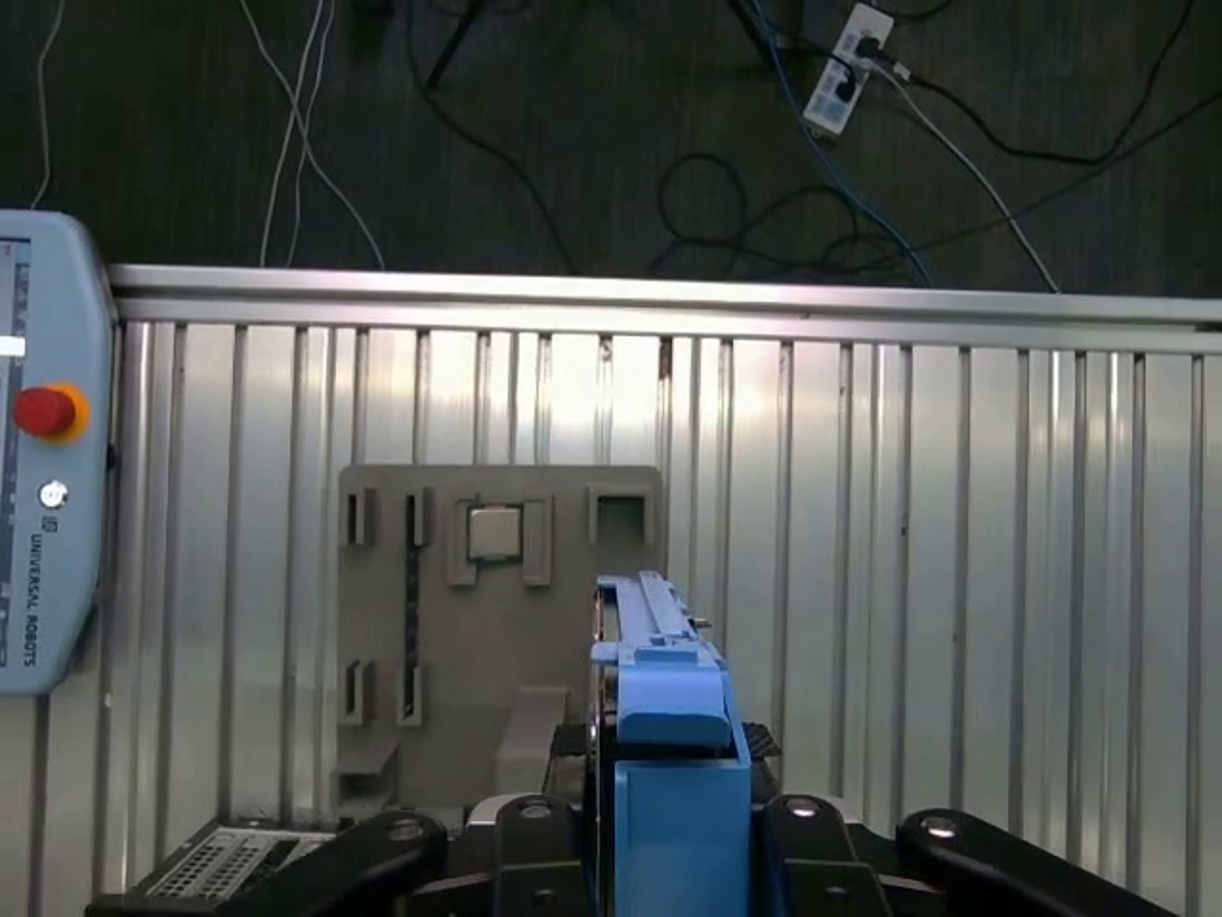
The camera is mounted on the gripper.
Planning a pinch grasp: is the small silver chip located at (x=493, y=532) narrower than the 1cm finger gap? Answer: nope
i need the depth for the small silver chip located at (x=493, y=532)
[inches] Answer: 18.8in
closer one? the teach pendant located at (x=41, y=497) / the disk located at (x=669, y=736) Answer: the disk
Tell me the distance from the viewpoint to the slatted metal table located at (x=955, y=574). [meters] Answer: 0.501m
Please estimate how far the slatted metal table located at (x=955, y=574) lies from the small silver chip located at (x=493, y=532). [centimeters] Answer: 30.5cm
